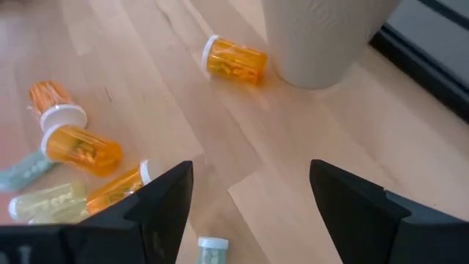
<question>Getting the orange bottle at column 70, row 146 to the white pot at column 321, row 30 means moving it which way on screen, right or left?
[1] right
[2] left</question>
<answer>1</answer>
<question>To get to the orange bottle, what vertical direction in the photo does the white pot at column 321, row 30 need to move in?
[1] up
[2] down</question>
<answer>2</answer>
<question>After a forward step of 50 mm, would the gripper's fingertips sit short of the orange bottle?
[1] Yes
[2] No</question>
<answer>1</answer>
